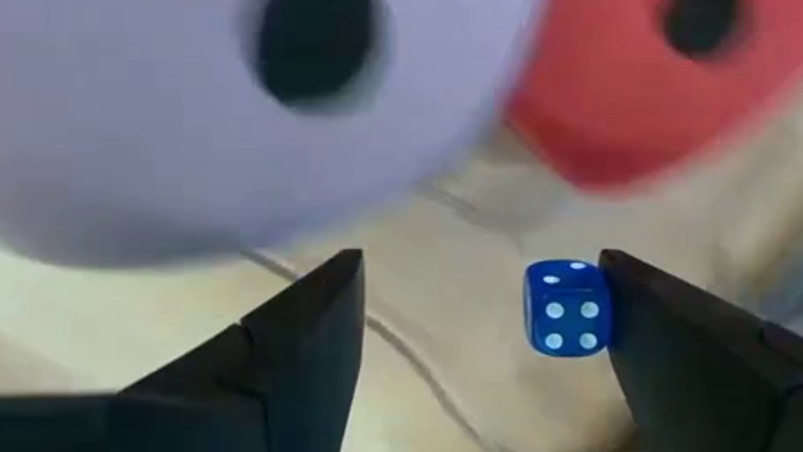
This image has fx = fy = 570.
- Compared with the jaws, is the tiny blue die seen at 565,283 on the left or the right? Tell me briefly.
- Should be right.
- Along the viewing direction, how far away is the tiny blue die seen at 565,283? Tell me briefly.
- I'd estimate 9.8 cm.
